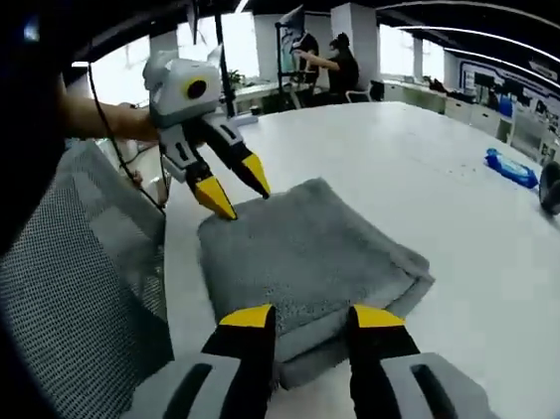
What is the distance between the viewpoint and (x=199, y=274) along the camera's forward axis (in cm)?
21.7

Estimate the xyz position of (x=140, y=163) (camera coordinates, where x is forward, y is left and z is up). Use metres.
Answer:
(3.181, 2.575, 0.844)

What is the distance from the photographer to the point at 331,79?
6.761 feet

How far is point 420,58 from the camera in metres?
3.896

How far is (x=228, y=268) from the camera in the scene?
0.168 meters

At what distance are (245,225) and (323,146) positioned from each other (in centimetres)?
32.0

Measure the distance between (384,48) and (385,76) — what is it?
2.836 feet

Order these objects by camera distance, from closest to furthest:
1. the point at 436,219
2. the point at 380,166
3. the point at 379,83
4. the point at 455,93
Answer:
the point at 436,219
the point at 380,166
the point at 455,93
the point at 379,83

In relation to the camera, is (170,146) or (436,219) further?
(436,219)

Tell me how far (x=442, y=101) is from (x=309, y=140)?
3069 millimetres

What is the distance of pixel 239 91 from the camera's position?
2.348 metres

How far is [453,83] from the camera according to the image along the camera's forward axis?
3.972 m

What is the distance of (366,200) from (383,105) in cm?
83.5

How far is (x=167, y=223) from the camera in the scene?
11.94 inches

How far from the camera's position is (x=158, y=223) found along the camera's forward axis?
30.0cm

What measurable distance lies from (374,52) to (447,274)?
5039mm

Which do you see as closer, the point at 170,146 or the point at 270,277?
the point at 270,277

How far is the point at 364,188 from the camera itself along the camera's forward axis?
0.994 feet

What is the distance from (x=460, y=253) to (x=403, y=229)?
8.1 cm

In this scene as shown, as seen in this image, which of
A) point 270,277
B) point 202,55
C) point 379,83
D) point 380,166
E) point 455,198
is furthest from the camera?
point 202,55

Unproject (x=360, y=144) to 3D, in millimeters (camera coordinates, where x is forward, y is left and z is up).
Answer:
(449, -184, 154)

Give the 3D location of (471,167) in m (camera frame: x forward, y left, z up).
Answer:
(0.328, -0.438, 0.104)

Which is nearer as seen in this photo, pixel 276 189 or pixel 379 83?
pixel 276 189
